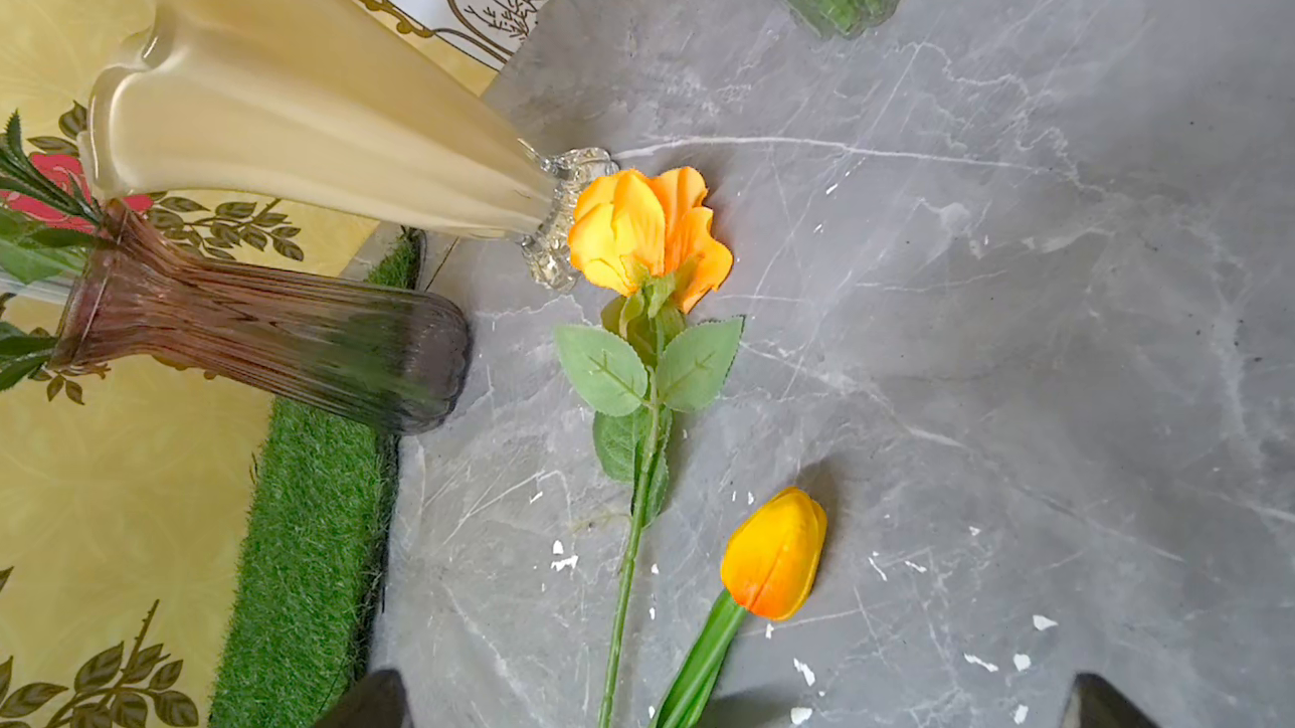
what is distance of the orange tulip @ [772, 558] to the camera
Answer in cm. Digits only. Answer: 23.9
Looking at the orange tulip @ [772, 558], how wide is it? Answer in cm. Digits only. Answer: 3.1
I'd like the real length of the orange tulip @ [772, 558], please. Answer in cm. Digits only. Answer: 4.4
